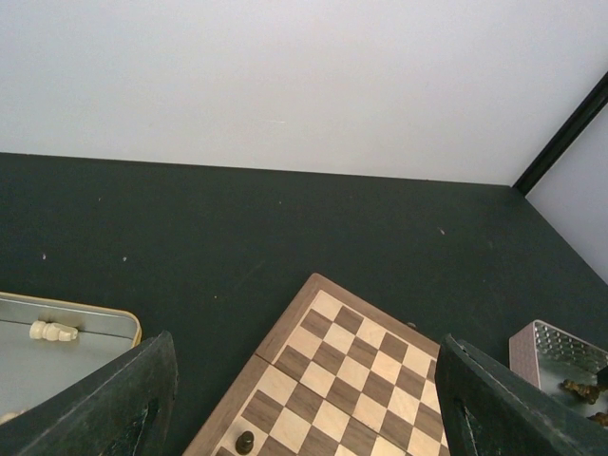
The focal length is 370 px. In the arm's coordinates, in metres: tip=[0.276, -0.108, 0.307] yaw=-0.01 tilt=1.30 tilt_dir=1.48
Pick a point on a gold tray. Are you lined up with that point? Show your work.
Gold tray: pixel (95, 317)
Spot straight below the gripper: below the image
Error right in the image ≈ -0.142 m
Error up in the image ≈ 0.156 m
Image right, in the arm's axes = (cos(yaw), sin(yaw)) = (cos(-0.01), sin(-0.01)) = (1.000, -0.010)
Image up, in the arm's axes = (-sin(yaw), cos(yaw)) = (0.010, 1.000)
Move = error right * image right + error up * image up = -0.142 * (1.000, -0.010) + 0.156 * (0.010, 1.000) = (-0.140, 0.157) m
Goal = tip + move = (0.276, -0.108) + (-0.140, 0.157) = (0.136, 0.049) m
Distance to move = sqrt((-0.140)^2 + 0.157^2) = 0.210 m
Lined up (within 0.02 m)? 0.210 >= 0.02, so no
